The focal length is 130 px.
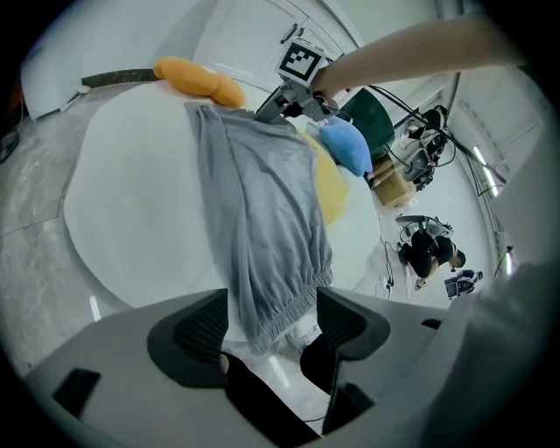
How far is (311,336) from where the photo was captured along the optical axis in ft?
1.195

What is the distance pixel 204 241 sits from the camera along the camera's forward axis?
12.9cm

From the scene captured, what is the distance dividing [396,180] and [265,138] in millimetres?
2494

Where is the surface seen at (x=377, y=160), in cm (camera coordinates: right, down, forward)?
(160.7, -106.1, 171.3)

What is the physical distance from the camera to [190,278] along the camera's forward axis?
114 mm

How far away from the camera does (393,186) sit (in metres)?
1.714

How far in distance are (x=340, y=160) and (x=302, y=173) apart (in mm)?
364

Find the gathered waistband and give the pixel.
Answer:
[290,313]

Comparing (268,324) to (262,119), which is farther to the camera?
(262,119)

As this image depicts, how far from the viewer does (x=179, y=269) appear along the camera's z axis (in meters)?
0.110

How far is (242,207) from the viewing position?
156 mm

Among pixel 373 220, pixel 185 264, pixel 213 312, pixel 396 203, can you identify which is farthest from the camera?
pixel 396 203

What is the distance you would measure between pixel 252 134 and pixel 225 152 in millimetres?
83

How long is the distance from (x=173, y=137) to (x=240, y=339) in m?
0.278

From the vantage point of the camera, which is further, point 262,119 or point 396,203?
point 396,203

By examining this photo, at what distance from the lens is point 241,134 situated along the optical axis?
0.651 feet

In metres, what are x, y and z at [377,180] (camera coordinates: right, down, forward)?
(1.575, -0.719, 1.747)

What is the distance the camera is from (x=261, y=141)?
0.210 m
